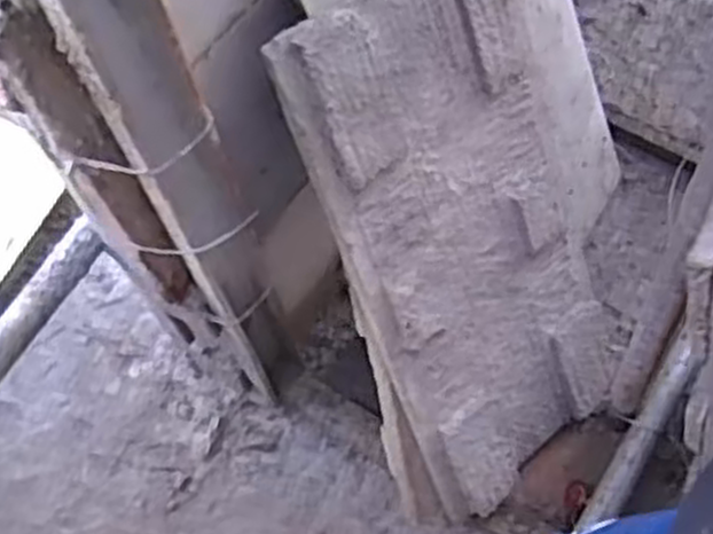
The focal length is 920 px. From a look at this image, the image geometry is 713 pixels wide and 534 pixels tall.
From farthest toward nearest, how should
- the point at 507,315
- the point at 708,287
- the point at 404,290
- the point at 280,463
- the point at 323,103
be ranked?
the point at 280,463 → the point at 507,315 → the point at 404,290 → the point at 323,103 → the point at 708,287

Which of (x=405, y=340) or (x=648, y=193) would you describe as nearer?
(x=405, y=340)

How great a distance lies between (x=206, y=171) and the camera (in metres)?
0.973

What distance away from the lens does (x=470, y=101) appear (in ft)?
3.612

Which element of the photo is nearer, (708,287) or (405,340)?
(708,287)

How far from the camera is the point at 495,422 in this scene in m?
1.271

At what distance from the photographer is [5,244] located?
5.152 feet

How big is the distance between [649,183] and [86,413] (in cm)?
101.4

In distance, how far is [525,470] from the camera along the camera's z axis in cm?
135.5

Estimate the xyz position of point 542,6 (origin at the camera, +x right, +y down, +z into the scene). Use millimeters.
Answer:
(265, -372, 1276)

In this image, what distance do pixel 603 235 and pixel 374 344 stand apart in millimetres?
572

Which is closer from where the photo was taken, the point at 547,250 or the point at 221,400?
the point at 547,250

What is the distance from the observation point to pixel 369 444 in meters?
1.425

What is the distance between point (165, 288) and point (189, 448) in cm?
39.6

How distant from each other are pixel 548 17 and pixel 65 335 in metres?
0.935

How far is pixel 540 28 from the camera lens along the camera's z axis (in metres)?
1.296

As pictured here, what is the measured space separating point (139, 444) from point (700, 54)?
1.231 metres

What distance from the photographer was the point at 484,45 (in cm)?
107.1

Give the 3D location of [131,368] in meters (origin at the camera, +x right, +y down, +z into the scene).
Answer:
(-0.358, 0.161, 1.545)

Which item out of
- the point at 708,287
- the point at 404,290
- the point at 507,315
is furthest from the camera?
the point at 507,315

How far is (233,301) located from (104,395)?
1.518ft

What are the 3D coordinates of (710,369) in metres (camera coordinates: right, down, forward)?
(0.343, 0.100, 0.870)

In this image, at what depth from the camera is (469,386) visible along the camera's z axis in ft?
4.071
